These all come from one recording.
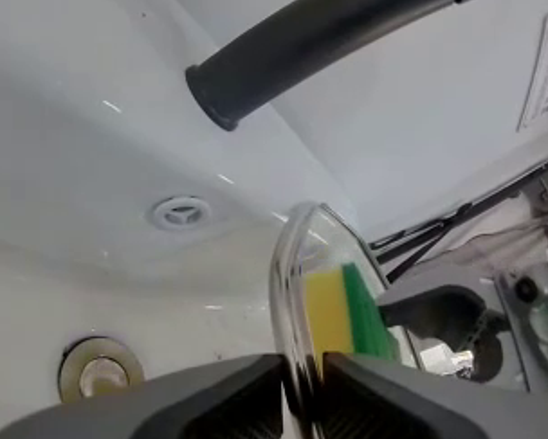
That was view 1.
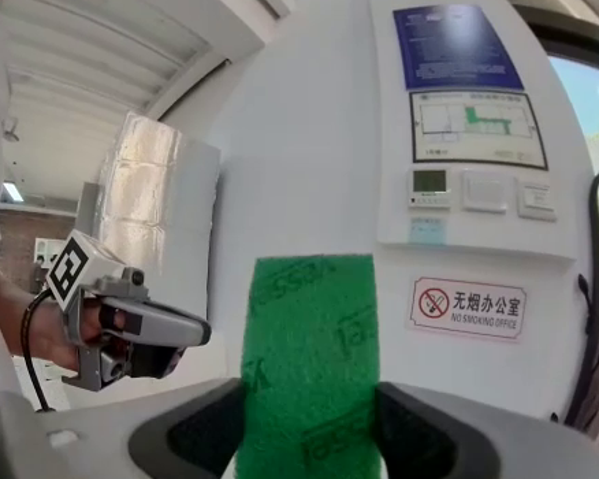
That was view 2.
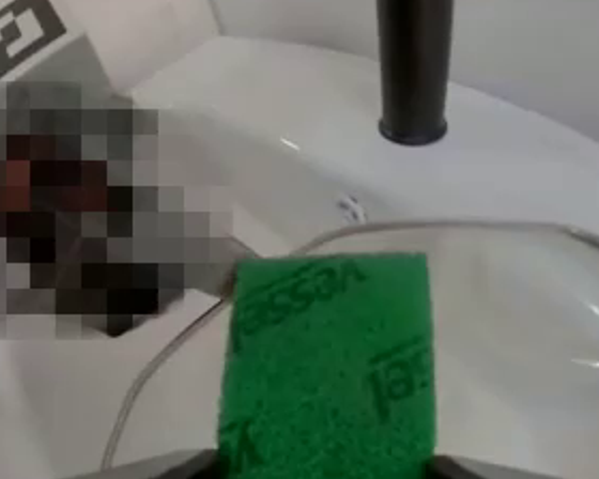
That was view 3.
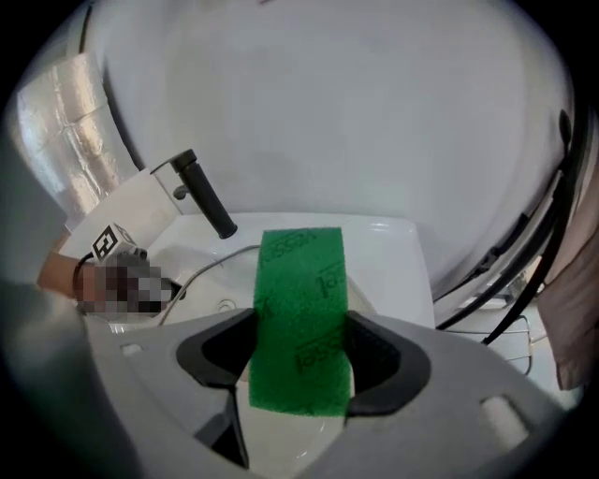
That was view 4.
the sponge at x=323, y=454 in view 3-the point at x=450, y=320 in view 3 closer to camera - The sponge at x=323, y=454 in view 3.
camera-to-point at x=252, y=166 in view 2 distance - 756 mm.
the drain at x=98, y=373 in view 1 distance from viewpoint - 140 mm.
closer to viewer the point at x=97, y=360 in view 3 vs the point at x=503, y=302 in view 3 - The point at x=503, y=302 in view 3.
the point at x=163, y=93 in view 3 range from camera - 353 mm.
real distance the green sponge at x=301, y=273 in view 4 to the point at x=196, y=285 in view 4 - 368 mm.
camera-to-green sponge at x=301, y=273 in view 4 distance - 109 mm.
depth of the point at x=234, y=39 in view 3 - 397 mm.
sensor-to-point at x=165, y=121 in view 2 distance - 1483 mm.
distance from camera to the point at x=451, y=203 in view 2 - 360 mm.
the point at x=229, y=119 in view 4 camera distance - 184 mm.
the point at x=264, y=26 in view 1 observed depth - 124 mm.
